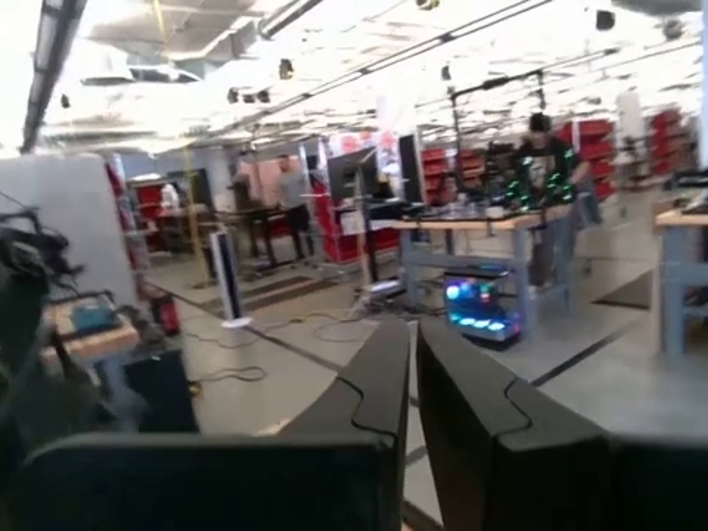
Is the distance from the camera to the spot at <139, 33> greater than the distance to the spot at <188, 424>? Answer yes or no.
Yes.
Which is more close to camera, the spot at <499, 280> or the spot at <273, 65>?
spot at <499, 280>
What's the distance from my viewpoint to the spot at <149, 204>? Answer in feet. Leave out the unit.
17.0
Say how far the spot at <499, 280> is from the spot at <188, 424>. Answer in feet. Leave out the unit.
7.0
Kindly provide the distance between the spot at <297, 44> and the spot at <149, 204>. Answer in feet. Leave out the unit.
7.9
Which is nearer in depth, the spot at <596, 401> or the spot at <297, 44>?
spot at <596, 401>
